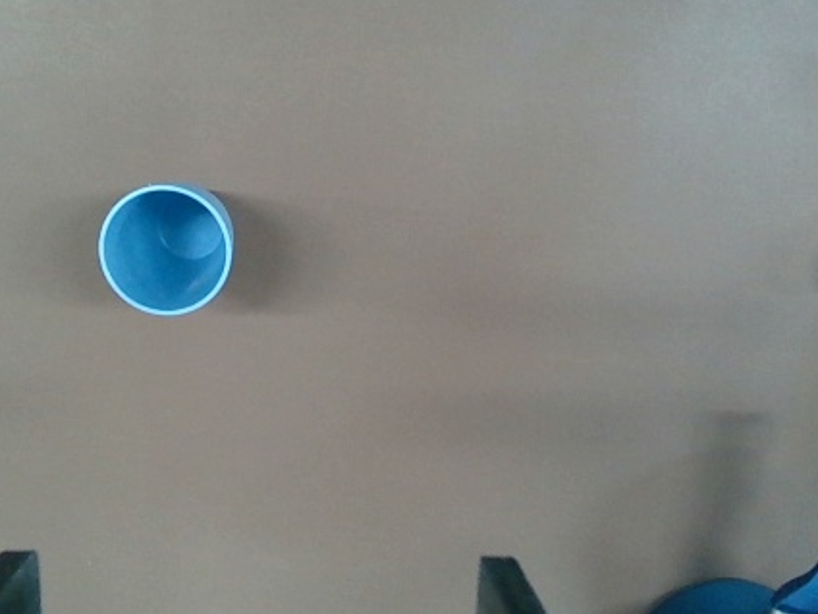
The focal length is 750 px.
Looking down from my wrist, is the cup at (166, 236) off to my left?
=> yes
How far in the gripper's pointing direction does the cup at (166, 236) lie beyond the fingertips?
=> Approximately 39.1 centimetres.
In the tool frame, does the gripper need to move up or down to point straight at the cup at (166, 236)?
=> Up.
